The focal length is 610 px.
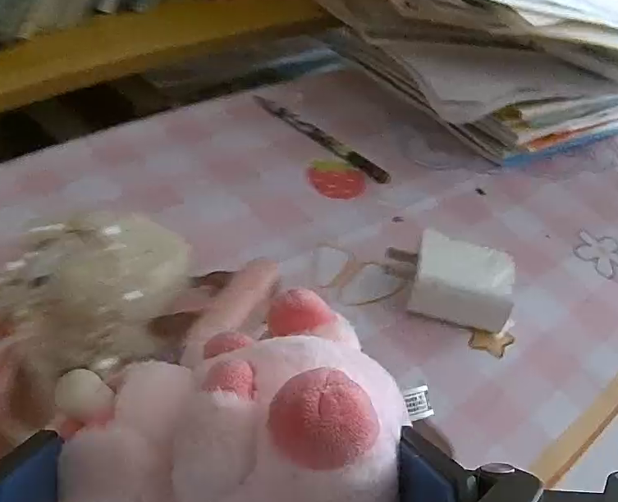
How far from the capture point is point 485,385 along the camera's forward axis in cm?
27.5

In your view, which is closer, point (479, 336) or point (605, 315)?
point (479, 336)

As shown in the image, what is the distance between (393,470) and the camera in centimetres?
11.8

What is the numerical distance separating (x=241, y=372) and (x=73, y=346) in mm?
139

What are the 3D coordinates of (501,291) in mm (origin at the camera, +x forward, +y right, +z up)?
(286, 93, -19)

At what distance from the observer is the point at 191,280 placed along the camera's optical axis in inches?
11.74

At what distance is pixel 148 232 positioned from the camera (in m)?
0.27

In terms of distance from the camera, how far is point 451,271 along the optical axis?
291 mm

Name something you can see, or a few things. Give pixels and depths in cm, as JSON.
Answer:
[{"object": "pink plush toy", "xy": [251, 463], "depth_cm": 11.3}, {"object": "pink checked desk mat", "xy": [538, 233], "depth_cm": 37.0}]

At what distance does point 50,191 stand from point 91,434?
257 millimetres

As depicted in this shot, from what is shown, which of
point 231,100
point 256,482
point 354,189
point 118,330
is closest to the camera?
point 256,482

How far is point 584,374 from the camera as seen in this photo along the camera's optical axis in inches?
11.34

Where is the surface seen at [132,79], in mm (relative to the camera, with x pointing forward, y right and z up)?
(562, -168, 169)

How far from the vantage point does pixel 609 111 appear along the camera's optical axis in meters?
0.46

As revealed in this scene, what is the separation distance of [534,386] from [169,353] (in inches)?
6.80

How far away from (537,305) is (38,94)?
336 mm

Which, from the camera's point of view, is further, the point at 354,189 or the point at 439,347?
the point at 354,189

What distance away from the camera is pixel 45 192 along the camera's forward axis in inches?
13.30
